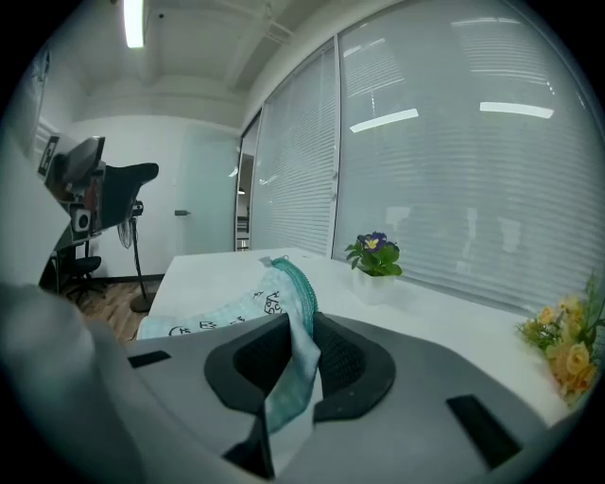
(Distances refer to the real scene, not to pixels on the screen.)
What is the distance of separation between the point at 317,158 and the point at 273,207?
0.508 metres

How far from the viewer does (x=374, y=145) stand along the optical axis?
0.454 meters

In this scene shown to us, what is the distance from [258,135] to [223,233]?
4.779ft

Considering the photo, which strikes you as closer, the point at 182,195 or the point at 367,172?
the point at 367,172

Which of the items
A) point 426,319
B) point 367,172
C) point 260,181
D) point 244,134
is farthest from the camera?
point 244,134

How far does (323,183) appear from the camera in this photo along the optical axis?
26.20 inches

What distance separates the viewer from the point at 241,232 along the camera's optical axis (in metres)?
2.266

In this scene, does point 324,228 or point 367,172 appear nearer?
point 367,172

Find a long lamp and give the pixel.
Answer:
(134, 21)

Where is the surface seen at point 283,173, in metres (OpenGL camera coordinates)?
(-0.144, 0.485, -0.947)

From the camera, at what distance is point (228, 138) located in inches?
70.98

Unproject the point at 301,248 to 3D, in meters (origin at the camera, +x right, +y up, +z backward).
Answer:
(-0.014, -0.035, -0.818)

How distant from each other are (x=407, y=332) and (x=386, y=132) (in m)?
0.616

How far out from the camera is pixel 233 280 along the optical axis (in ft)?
1.112

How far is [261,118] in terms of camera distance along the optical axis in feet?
4.146

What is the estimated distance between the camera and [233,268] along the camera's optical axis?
0.413m

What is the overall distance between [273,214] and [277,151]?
0.503 meters

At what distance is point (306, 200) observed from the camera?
2.513ft
